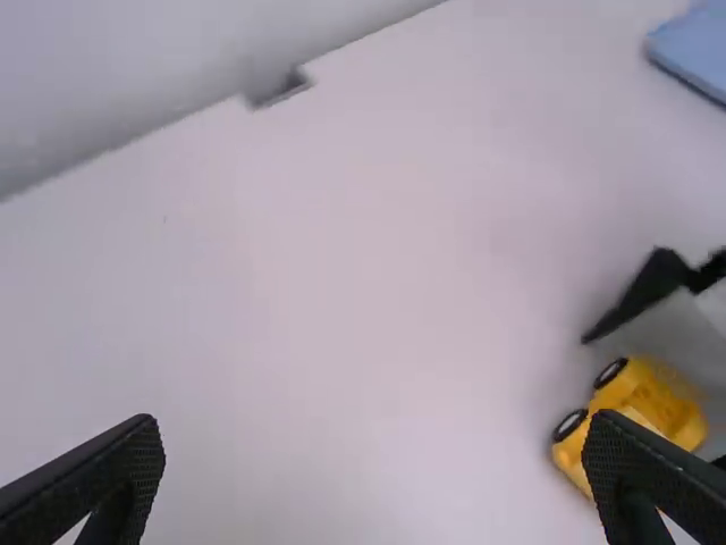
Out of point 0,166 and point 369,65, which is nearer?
point 0,166

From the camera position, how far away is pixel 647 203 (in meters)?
0.377

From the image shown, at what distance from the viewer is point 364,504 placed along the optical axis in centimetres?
25.4

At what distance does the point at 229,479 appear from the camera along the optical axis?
0.254 meters

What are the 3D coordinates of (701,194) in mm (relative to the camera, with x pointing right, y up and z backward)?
(291, 72, -387)

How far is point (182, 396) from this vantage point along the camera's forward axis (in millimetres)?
274

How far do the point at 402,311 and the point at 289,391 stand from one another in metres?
0.093

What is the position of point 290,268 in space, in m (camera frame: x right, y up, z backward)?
(-0.060, 0.006, -0.323)

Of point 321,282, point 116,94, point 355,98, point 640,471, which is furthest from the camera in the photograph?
point 355,98

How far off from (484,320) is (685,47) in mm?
420

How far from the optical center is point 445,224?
0.351m

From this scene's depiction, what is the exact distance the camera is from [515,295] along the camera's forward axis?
0.325 metres

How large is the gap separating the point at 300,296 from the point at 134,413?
12.5 centimetres

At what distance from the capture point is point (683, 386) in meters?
0.289

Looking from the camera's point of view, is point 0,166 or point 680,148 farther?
point 680,148

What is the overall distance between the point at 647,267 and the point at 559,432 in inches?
4.55

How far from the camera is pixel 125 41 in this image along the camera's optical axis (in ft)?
1.077

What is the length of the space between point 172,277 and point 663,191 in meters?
0.411

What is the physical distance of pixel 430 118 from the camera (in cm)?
40.6

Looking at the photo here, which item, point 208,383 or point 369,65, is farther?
point 369,65

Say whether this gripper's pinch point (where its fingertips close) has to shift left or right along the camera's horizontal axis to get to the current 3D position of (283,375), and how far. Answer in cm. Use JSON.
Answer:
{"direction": "left", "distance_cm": 5.8}

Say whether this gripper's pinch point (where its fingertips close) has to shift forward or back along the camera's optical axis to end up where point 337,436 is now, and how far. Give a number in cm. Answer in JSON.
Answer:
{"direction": "forward", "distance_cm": 17.5}

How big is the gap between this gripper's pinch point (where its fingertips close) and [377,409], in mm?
192

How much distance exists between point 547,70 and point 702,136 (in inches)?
6.35

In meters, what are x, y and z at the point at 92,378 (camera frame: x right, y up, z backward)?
(-0.176, -0.064, -0.275)

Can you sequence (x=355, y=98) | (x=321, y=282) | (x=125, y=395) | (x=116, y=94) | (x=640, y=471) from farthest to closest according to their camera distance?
1. (x=355, y=98)
2. (x=116, y=94)
3. (x=321, y=282)
4. (x=125, y=395)
5. (x=640, y=471)

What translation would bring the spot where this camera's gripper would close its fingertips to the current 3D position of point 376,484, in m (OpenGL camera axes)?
(0.001, -0.087, -0.164)
